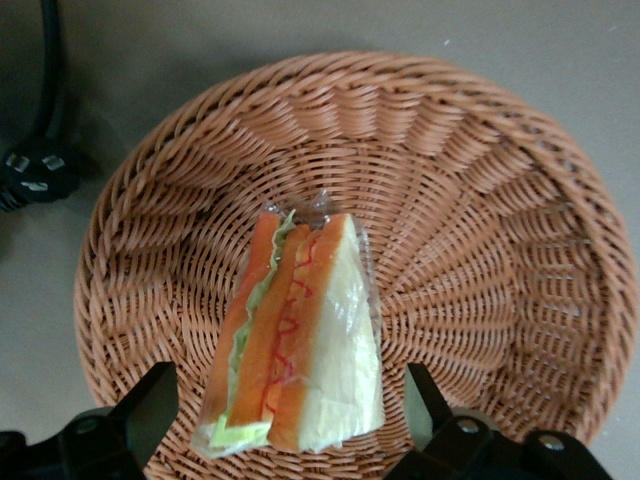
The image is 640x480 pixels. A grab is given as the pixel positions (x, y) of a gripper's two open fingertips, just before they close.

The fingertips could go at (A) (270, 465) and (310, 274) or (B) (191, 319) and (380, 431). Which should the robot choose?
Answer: A

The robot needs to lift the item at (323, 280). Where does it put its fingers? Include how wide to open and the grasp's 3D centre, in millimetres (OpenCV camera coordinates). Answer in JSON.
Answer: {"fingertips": [[168, 412], [384, 391]], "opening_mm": 89, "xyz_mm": [-20, 63, 155]}

